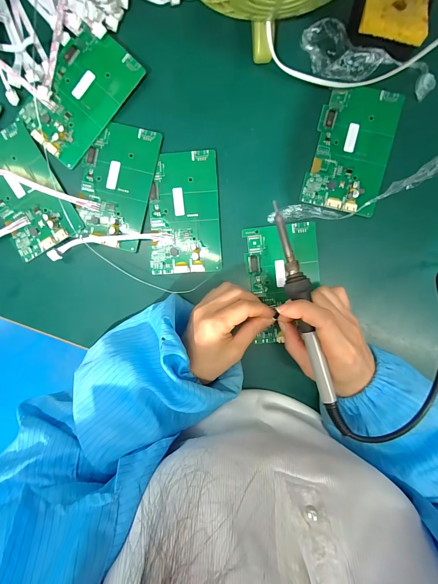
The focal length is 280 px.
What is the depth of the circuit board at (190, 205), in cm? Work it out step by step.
Edge pixels: (180, 152), (186, 273)
Actual size ≈ 13.5 cm
Size in pixels = √((186 - 180)² + (273 - 152)²) = 121 px
Distance from the camera = focal length · actual size / size in pixels = 280 · 13.5 / 121 = 31.2 cm
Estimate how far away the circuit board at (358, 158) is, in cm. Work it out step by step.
Edge pixels: (368, 87), (337, 210)
Actual size ≈ 13.8 cm
Size in pixels = √((368 - 337)² + (210 - 87)²) = 127 px
Distance from the camera = focal length · actual size / size in pixels = 280 · 13.8 / 127 = 30.4 cm
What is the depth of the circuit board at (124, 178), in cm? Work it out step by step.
Edge pixels: (128, 125), (103, 235)
Actual size ≈ 12.5 cm
Size in pixels = √((128 - 103)² + (235 - 125)²) = 113 px
Distance from the camera = focal length · actual size / size in pixels = 280 · 12.5 / 113 = 31.0 cm
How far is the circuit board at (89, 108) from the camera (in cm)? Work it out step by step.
Edge pixels: (118, 42), (38, 144)
Actual size ≈ 13.8 cm
Size in pixels = √((118 - 38)² + (144 - 42)²) = 130 px
Distance from the camera = focal length · actual size / size in pixels = 280 · 13.8 / 130 = 29.7 cm
